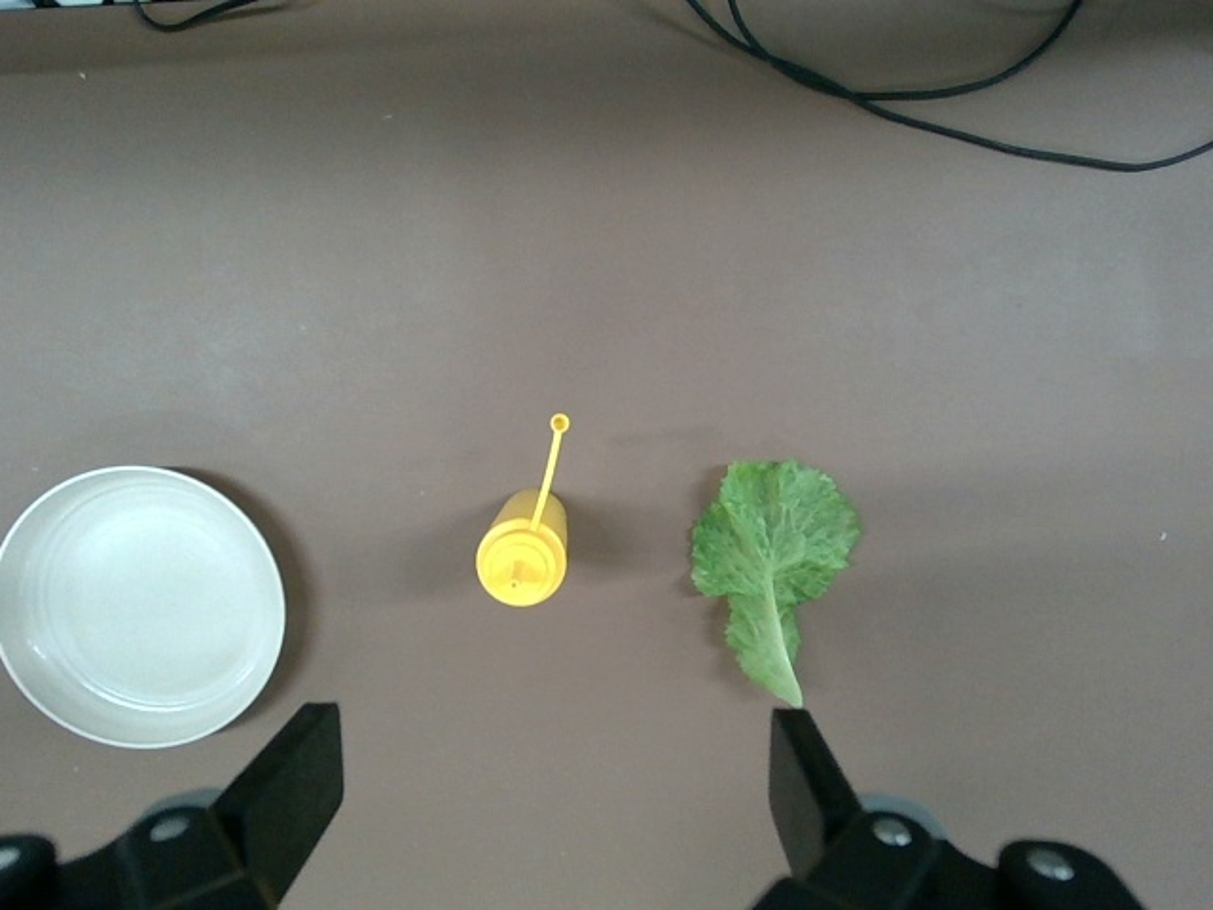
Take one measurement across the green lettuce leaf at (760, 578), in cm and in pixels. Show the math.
Actual size ≈ 14.3 cm
Edge pixels: (735, 654), (799, 464)
Size in pixels = sqrt((799 - 735)^2 + (654 - 464)^2) = 200 px
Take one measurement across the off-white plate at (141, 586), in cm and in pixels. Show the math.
Actual size ≈ 19.8 cm
Edge pixels: (142, 467), (142, 747)
Size in pixels = 747 - 467 = 280 px
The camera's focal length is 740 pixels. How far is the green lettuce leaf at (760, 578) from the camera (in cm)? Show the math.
Depth = focal length * actual size / size in pixels = 740 * 14.3 / 200 = 52.9 cm
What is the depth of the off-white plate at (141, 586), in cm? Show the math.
Depth = focal length * actual size / size in pixels = 740 * 19.8 / 280 = 52.3 cm
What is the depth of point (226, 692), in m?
0.521
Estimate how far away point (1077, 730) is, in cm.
55.9
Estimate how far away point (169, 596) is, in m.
0.520
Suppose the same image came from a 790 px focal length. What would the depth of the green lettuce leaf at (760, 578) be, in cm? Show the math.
Depth = focal length * actual size / size in pixels = 790 * 14.3 / 200 = 56.5 cm
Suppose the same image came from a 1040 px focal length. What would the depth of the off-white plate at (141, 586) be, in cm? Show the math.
Depth = focal length * actual size / size in pixels = 1040 * 19.8 / 280 = 73.5 cm
